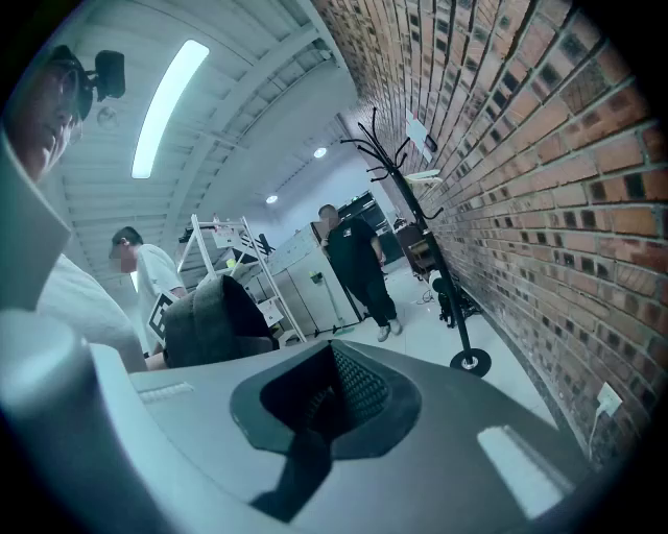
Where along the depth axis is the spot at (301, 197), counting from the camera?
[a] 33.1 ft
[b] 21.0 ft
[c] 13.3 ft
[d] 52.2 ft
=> [b]
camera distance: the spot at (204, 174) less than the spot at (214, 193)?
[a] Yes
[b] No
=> [a]
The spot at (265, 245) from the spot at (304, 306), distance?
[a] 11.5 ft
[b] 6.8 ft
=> [a]
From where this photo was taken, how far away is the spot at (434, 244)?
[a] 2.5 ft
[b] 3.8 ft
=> [a]
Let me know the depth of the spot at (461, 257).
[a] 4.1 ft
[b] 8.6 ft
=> [a]
